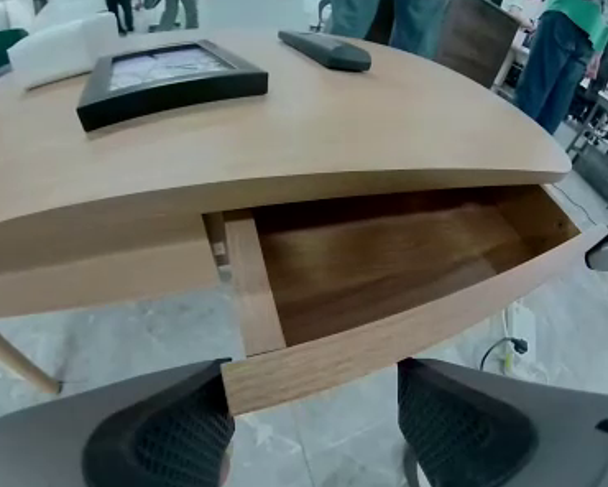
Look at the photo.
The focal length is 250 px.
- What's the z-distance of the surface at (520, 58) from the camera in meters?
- approximately 1.927 m
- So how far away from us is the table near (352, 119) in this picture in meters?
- approximately 0.137 m
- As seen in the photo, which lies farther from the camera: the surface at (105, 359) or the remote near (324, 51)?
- the surface at (105, 359)
